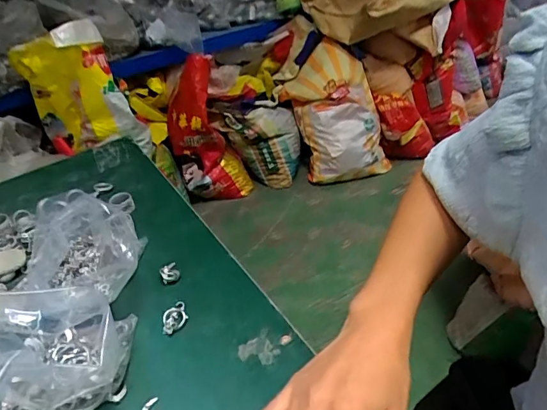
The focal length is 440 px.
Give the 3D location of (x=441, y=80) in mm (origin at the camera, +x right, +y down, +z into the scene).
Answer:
(695, -513, 1820)

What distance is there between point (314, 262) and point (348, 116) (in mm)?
603

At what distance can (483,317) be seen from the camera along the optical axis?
1.099m

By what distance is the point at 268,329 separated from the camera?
1.285 feet

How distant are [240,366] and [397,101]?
163.2 cm

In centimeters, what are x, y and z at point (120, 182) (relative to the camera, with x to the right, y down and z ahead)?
(-21.1, -3.1, 60.8)

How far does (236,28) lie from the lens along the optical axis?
1.736 m

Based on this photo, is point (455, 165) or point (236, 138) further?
point (236, 138)

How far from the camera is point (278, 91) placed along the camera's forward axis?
184.5cm

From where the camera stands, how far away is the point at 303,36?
72.78 inches

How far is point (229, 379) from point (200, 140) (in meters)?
1.395

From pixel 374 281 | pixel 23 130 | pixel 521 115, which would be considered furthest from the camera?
pixel 23 130

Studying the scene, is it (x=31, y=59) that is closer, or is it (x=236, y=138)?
(x=31, y=59)

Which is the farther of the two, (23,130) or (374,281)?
(23,130)

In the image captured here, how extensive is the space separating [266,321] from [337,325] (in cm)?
101.4

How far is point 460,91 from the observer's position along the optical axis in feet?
6.501

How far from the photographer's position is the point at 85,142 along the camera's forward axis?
1.452 metres

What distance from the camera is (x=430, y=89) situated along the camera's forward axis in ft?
5.960

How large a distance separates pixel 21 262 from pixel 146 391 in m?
0.233

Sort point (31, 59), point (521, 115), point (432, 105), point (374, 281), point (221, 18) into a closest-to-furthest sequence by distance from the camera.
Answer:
1. point (521, 115)
2. point (374, 281)
3. point (31, 59)
4. point (221, 18)
5. point (432, 105)

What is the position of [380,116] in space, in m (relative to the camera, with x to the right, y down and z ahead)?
(0.438, -0.362, 1.803)

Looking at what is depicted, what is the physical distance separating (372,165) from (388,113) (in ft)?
0.721

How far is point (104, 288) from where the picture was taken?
0.405 m
